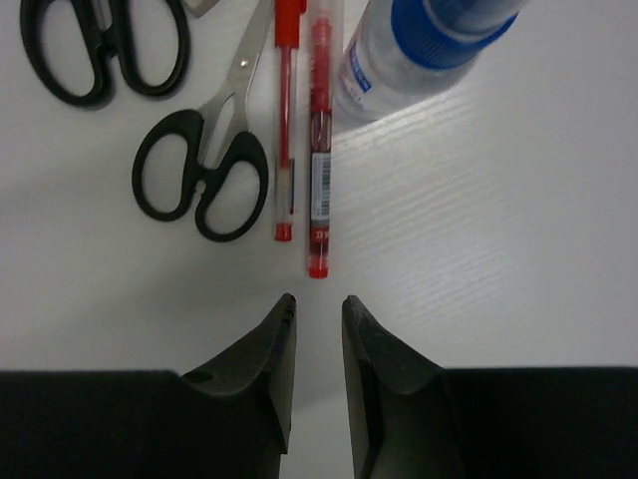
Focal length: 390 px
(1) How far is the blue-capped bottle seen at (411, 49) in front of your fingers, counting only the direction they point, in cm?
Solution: Approximately 0.9 cm.
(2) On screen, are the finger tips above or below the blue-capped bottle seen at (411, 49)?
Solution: Below.
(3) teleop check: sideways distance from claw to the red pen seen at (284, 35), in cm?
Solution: Left: 1.4 cm.
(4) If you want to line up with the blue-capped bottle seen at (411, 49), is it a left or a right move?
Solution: Right.
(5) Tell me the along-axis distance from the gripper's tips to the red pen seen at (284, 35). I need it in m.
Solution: Approximately 0.092 m.
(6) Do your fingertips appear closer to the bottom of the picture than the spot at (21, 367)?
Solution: No.
